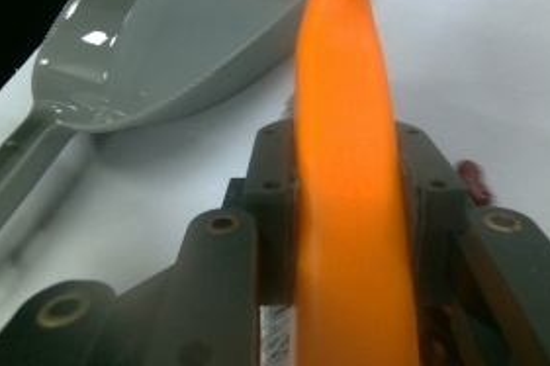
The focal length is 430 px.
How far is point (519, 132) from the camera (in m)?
0.129
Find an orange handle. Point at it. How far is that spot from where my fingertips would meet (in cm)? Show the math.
Where the fingertips would meet: at (334, 163), depth ≈ 11.2 cm
Orange handle: at (355, 321), depth ≈ 7.1 cm
Forward = object depth - fingertip depth = 7.1 - 11.2 = -4.1 cm
Right of the fingertips ≈ 0.0 cm
Down from the fingertips ≈ 2.3 cm
Total distance = √(forward² + right² + down²) = √((-4.1)² + 0.0² + 2.3²) = 4.7 cm
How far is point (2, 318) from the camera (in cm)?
20.0
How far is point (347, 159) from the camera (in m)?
0.081
